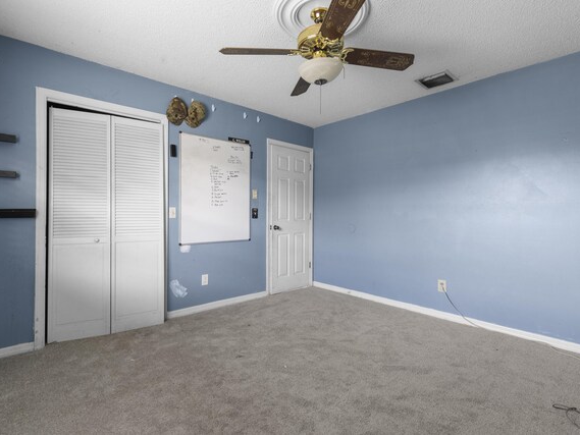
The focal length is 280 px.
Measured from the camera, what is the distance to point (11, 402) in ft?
5.55

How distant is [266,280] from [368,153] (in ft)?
7.41

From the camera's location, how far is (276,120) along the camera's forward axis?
405 centimetres

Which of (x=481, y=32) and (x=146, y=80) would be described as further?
(x=146, y=80)

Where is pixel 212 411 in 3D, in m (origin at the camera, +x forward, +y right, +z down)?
(1.63, -0.45, 1.12)

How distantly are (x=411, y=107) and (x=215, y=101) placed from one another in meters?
2.38

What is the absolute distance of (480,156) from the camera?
9.63ft

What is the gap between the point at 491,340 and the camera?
2582 mm

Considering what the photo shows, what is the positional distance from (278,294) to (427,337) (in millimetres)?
1973

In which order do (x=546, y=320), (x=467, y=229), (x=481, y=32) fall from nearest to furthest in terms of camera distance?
(x=481, y=32) → (x=546, y=320) → (x=467, y=229)

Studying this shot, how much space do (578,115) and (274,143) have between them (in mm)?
3125

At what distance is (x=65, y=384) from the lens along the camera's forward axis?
188 cm

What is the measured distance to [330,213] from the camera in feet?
14.3

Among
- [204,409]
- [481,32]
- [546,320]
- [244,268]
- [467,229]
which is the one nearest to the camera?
[204,409]

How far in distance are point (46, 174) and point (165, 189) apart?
3.17ft

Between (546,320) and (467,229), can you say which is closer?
(546,320)

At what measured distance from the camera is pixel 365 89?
312 centimetres

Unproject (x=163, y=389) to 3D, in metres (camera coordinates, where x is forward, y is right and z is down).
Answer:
(1.83, -0.82, 1.12)

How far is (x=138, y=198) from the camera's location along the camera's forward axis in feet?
9.28

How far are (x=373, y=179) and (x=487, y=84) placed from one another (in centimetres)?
155

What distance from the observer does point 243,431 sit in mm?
1480

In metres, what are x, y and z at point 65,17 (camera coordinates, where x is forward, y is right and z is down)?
(2.01, -1.60, -1.43)

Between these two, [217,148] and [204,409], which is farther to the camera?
[217,148]
